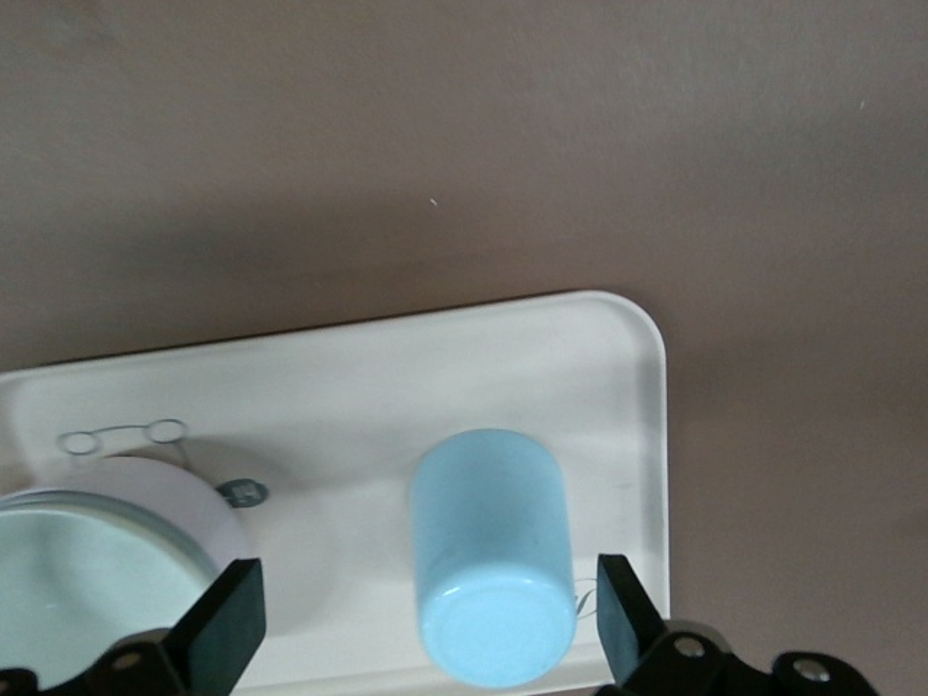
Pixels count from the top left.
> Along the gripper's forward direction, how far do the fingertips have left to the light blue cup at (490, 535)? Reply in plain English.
In the gripper's forward direction, the gap from the tips to the light blue cup at (490, 535) measures 1.6 inches.
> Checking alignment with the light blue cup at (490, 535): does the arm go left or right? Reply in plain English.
Relative to my fingers, the light blue cup at (490, 535) is on my right.
